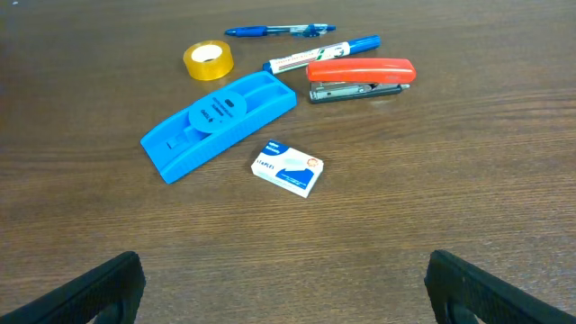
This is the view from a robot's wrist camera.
Were the blue hole punch moved across to the gripper's other side, would it appear left of the gripper in the image?
=> no
Starting at the middle of the photo, does the path to the blue hole punch head towards or away from the right border?
=> away from
Turn the picture a quarter turn clockwise: would the red stapler be above or below the yellow tape roll?
=> below
In a mirrored, selfie-style preview of this shot, which way from the yellow tape roll is the red stapler: left or right?
=> left
